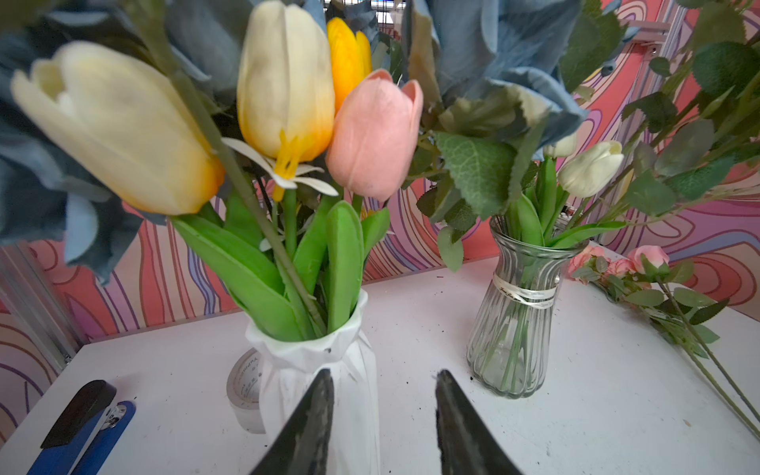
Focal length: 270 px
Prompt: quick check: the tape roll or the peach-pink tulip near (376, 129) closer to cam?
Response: peach-pink tulip

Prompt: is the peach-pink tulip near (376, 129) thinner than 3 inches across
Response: yes

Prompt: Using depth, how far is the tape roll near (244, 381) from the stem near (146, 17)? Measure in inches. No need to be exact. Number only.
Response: 15

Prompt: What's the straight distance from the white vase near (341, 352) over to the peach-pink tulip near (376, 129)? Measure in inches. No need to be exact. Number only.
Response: 4

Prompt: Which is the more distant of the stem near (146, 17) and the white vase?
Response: white vase

